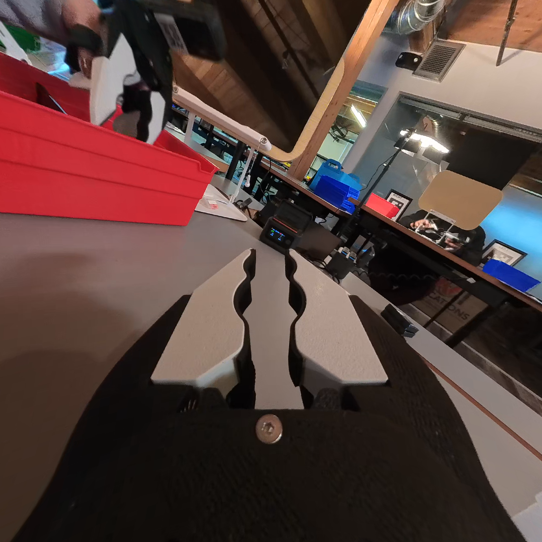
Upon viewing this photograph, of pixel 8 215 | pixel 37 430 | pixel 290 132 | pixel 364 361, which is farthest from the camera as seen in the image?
pixel 290 132

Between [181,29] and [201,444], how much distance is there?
38.7 cm

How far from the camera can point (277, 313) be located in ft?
0.93

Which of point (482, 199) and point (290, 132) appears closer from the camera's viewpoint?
point (290, 132)

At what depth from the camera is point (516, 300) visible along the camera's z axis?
1239mm

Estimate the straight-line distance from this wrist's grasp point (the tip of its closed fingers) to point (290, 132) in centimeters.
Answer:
40.5

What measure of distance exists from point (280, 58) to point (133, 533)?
0.60 metres

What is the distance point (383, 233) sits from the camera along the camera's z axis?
5.121 ft

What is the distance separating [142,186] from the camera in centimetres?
26.7

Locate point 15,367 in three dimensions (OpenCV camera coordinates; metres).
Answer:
(-0.138, 0.052, 0.123)

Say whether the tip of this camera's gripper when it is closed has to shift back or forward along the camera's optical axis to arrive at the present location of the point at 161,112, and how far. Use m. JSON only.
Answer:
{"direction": "forward", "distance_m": 0.139}

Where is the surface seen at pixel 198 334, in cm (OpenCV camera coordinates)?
(-2.5, 2.2, 7.8)

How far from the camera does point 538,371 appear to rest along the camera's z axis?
8.806 feet

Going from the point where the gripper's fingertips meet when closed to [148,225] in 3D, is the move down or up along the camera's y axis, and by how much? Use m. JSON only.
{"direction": "up", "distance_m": 0.049}

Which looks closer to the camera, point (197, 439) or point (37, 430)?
point (197, 439)

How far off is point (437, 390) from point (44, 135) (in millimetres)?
297

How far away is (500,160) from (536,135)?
2.58 metres

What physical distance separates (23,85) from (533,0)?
180.81 inches

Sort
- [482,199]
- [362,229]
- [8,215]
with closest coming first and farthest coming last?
[8,215]
[482,199]
[362,229]

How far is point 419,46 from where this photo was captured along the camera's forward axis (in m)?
2.98

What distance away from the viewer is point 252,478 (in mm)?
43

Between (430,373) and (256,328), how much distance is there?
7.43 inches

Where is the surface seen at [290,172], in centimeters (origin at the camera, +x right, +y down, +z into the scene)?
(25.2, -126.1, 292.4)

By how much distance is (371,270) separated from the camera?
167.4 cm

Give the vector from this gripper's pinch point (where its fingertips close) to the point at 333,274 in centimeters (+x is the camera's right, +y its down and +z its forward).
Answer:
(13.8, 2.1, 34.6)

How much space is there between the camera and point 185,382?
0.06m

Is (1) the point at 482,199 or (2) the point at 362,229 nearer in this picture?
(1) the point at 482,199
